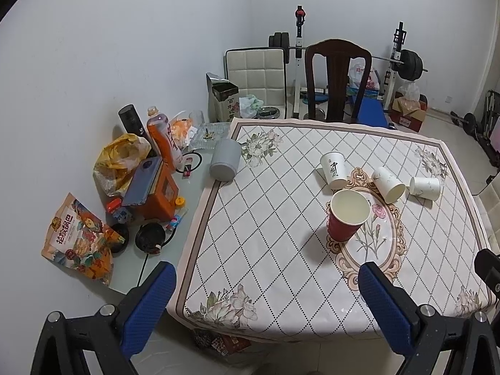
The red paper cup is at a depth of 443 mm.
In the real world, the longest dimension of the grey cylinder is about 126 mm.
The grey cylinder has a width of 77 mm.
The camera sees the grey cylinder at a depth of 598 mm.
